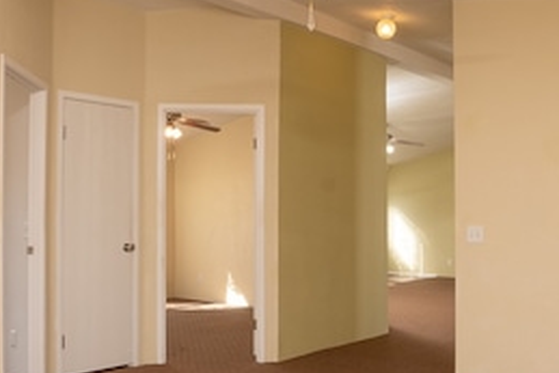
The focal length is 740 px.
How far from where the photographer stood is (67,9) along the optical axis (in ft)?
17.1

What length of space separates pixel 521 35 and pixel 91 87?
3.03 meters

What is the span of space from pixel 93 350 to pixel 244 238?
417 cm

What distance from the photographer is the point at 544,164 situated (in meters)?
4.81

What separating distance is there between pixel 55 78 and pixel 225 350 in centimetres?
271

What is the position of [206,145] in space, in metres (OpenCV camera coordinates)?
(-0.99, -0.55, 10.05)

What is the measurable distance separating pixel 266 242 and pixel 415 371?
1519 millimetres

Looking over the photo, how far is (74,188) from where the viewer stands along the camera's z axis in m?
5.30

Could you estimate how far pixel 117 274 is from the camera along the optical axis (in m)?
5.57

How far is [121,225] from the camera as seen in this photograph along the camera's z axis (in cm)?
562

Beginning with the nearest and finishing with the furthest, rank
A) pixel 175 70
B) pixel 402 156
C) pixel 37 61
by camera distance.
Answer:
pixel 37 61
pixel 175 70
pixel 402 156

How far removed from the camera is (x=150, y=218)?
576 cm

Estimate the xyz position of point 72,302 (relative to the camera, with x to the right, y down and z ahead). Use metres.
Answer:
(-1.48, 0.84, 5.29)

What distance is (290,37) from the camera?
596 cm

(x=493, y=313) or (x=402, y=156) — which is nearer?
(x=493, y=313)

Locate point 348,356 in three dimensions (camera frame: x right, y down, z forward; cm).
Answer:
(58, 142, 609)

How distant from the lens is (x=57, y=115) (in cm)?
518

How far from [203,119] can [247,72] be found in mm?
3511

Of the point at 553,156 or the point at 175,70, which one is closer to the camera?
the point at 553,156

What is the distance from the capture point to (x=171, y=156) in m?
10.4

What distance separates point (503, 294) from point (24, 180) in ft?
10.9

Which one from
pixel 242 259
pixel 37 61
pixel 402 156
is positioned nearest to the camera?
pixel 37 61

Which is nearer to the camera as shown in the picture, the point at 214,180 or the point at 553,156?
the point at 553,156
